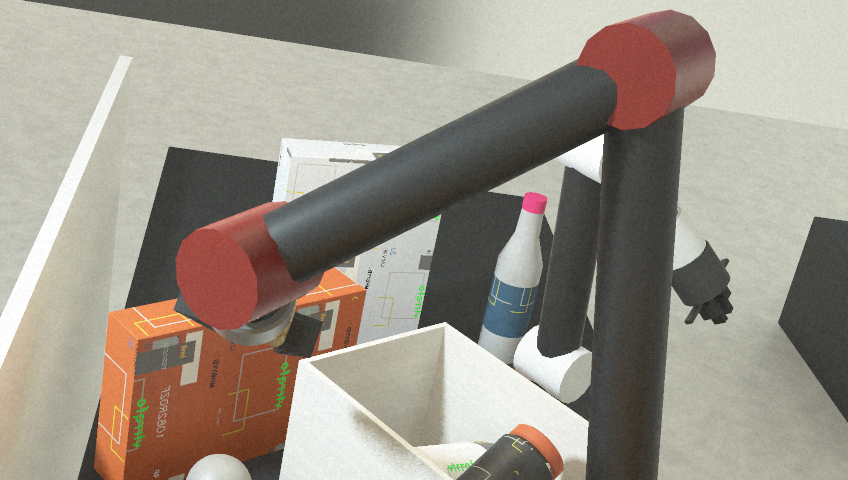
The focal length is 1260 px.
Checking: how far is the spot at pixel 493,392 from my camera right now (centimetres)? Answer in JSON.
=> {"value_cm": 133}
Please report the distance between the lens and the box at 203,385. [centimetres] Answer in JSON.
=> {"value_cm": 128}
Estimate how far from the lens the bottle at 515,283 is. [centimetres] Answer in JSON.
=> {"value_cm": 163}
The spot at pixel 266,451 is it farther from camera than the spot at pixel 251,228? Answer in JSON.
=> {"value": true}
